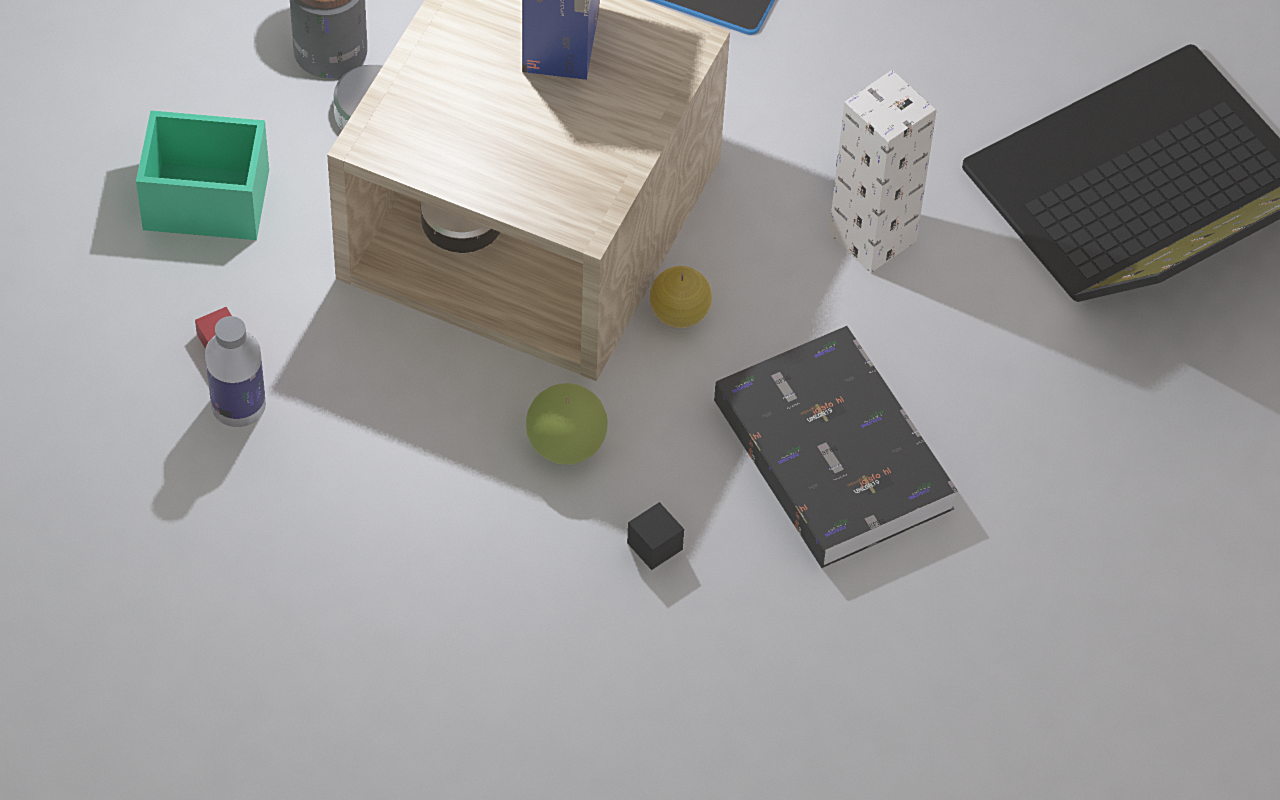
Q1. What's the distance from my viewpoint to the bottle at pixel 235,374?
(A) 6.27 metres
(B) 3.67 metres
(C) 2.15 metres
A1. B

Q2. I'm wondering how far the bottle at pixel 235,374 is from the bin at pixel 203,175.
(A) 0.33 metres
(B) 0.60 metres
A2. A

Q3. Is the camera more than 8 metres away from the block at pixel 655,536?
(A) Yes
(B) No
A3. B

